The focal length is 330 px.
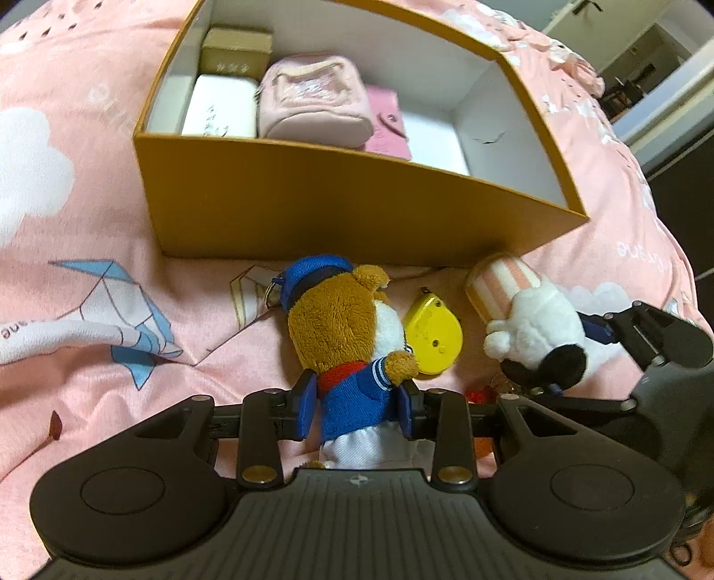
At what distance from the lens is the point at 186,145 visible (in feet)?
0.35

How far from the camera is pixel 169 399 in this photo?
0.492 feet

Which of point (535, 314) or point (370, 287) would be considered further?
point (535, 314)

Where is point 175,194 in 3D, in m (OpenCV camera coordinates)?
(-0.086, -0.048, 0.134)

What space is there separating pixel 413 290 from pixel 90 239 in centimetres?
22.5

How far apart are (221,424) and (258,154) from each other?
0.10m

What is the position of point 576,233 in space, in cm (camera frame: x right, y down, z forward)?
(22.3, -6.6, 28.2)

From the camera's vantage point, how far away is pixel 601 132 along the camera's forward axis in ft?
2.30

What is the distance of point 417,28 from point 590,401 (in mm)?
341

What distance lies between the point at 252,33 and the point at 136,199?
0.18m

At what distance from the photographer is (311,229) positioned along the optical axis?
0.19m

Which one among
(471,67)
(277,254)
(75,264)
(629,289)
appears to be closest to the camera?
(75,264)

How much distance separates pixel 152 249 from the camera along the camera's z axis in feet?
0.59

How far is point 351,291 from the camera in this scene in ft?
0.48

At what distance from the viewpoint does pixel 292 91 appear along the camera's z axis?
9.06 inches

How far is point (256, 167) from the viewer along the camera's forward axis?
12.8 centimetres

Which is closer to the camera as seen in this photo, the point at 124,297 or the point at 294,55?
the point at 124,297

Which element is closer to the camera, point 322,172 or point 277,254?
point 322,172

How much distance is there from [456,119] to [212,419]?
0.40 m

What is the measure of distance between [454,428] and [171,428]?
7.4 centimetres

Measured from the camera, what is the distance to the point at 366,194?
0.16m

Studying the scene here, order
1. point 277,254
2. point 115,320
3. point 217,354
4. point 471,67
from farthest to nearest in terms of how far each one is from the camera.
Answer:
1. point 471,67
2. point 277,254
3. point 217,354
4. point 115,320

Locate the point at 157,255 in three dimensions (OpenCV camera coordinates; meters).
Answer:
(-0.127, -0.027, 0.182)
